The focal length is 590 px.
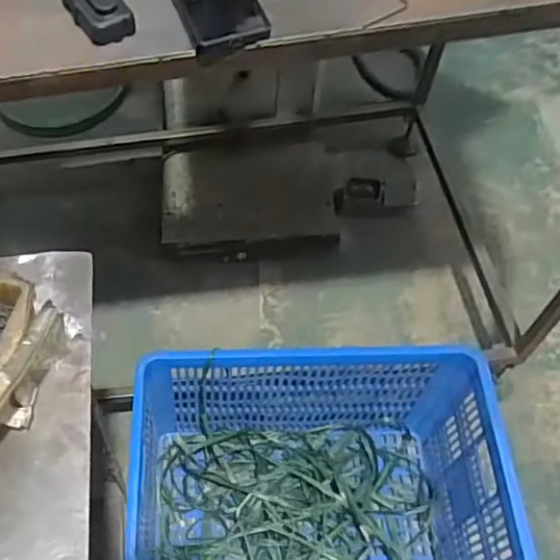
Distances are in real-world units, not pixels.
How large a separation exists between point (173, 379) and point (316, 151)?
893 mm

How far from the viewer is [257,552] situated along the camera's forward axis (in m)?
1.06

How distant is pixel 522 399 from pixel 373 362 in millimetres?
424

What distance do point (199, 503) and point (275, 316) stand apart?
1.710ft

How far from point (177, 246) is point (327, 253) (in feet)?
1.24

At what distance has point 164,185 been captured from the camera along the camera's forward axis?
165.9 centimetres

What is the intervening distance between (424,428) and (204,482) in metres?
0.46

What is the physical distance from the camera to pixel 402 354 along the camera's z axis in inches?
44.44

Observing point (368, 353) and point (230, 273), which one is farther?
point (230, 273)

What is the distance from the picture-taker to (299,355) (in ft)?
3.84

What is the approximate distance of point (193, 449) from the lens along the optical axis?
46.46 inches

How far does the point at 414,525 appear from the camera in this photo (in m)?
1.16

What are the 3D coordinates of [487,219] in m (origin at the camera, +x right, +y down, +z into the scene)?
(0.481, -0.116, 1.686)

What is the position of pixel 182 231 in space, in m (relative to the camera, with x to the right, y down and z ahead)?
(-0.261, -0.113, 1.580)

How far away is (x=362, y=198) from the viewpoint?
1.65 metres

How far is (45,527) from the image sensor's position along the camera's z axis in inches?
17.01

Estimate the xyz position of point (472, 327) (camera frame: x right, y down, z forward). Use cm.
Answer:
(41.0, 12.7, 146.5)

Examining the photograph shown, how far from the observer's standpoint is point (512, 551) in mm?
894

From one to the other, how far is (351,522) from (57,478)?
80.2cm
